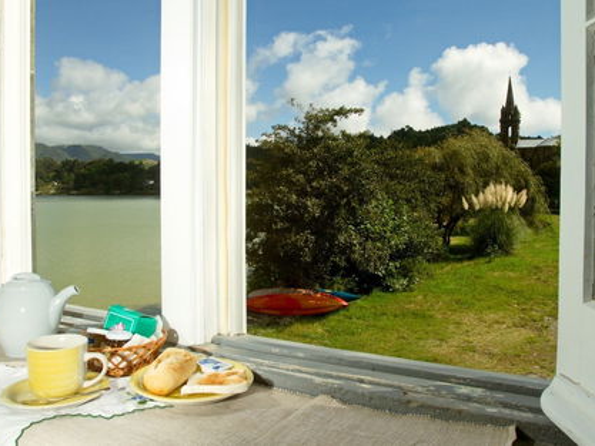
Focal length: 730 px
The distance from the camera to the yellow ceramic cup is 1.14 m.
The z-distance from the camera to the white teapot is 1.27 m.
The white teapot @ (22, 311) and the yellow ceramic cup @ (60, 365) sit about 0.18 m from each other.
Checking the surface at (591, 274) against the surface at (167, 153), the one with less depth is the surface at (591, 274).
Along the camera's viewing axis, the surface at (220, 10) is 1.35 m out.
